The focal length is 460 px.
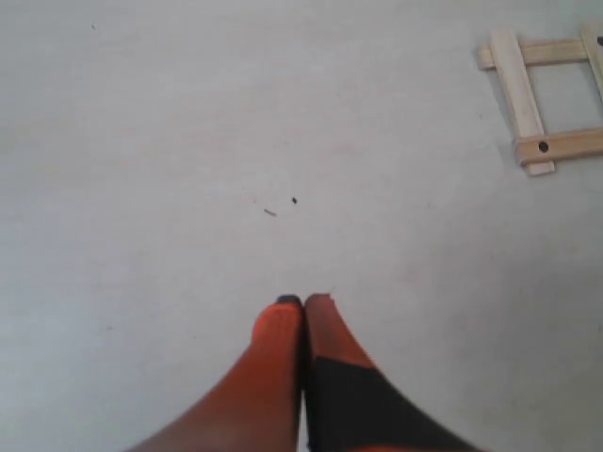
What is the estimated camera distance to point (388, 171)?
311mm

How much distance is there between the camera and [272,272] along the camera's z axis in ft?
0.935

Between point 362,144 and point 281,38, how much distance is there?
0.095 meters

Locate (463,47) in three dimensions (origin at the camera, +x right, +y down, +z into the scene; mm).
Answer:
(119, -115, 342)

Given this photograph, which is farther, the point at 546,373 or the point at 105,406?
the point at 546,373

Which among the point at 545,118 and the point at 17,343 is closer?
the point at 17,343

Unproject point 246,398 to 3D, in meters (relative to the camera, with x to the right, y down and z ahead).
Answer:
(-0.008, 0.030, 0.072)

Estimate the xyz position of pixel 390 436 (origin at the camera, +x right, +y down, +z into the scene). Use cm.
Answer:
(1.2, 3.1, 6.2)

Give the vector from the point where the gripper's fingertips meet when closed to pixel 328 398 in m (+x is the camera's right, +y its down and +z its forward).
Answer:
(0.003, -0.002, -0.047)

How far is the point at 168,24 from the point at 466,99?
0.703ft

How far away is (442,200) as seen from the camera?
1.017 ft

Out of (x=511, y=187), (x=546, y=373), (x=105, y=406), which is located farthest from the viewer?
(x=511, y=187)

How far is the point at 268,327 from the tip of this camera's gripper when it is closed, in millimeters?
25

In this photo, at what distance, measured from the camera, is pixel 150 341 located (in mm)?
268

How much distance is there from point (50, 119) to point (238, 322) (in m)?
0.173

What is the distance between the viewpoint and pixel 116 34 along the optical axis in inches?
12.30

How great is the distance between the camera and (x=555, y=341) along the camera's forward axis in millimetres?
296

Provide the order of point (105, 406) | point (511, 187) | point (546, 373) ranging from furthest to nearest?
point (511, 187) > point (546, 373) > point (105, 406)

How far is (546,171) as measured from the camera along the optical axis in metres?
0.320

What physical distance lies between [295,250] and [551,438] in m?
0.190

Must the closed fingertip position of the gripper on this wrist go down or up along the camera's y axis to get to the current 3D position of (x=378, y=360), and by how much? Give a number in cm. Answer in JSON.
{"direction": "down", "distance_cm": 6.1}

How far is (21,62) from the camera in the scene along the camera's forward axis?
0.300 m

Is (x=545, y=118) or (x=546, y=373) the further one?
(x=545, y=118)

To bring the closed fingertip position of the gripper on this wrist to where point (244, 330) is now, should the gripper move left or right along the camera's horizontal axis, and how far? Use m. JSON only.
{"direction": "left", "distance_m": 0.034}

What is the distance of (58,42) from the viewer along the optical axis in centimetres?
30.6

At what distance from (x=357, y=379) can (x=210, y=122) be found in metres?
0.250

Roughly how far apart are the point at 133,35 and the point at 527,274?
0.999ft
